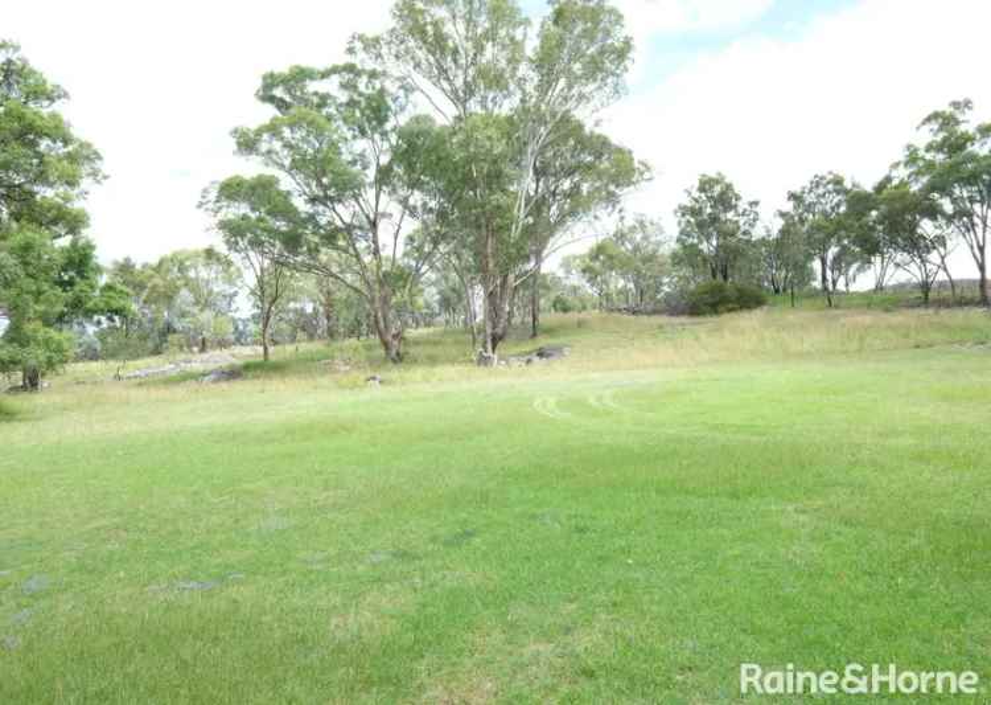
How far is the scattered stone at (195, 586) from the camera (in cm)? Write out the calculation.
Edges: (176, 585), (218, 585)
True size ≈ 33.1 cm
Apparent size = 218 - 176 = 42 px
Focal length ≈ 590 px
Distance from the camera = focal length × true size / apparent size = 590 × 33.1 / 42 = 465.0 cm
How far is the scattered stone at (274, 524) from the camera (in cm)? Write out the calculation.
Edges: (258, 524), (290, 524)
True size ≈ 32.8 cm
Apparent size = 290 - 258 = 32 px
Distance from the camera = focal length × true size / apparent size = 590 × 32.8 / 32 = 604.8 cm
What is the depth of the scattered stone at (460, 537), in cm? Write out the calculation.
Edges: (442, 543), (478, 532)
True size ≈ 33.6 cm
Apparent size = √((478 - 442)² + (543 - 532)²) = 38 px
Distance from the camera = focal length × true size / apparent size = 590 × 33.6 / 38 = 521.7 cm
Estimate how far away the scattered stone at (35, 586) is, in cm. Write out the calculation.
Edges: (20, 589), (49, 582)
True size ≈ 24.6 cm
Apparent size = √((49 - 20)² + (589 - 582)²) = 30 px
Distance from the camera = focal length × true size / apparent size = 590 × 24.6 / 30 = 483.8 cm
